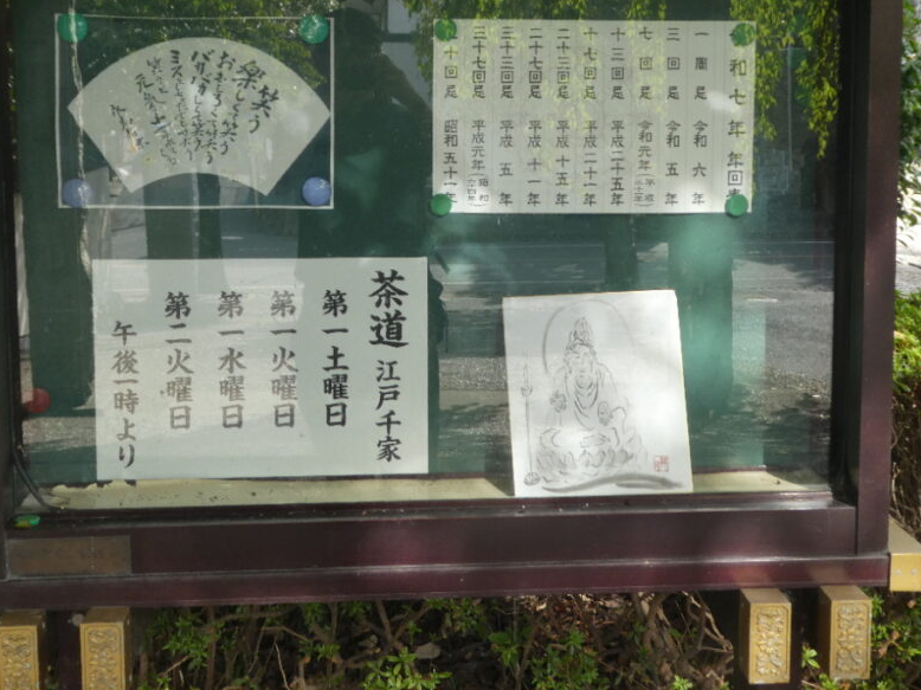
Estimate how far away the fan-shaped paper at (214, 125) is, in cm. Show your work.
Edge pixels: (67, 109), (329, 113)
Actual size ≈ 34.3 cm
Size in the image = √((329 − 67)² + (113 − 109)²) = 262 px
Focal length ≈ 1300 px
Distance from the camera = focal length × actual size / size in the image = 1300 × 34.3 / 262 = 170.2 cm
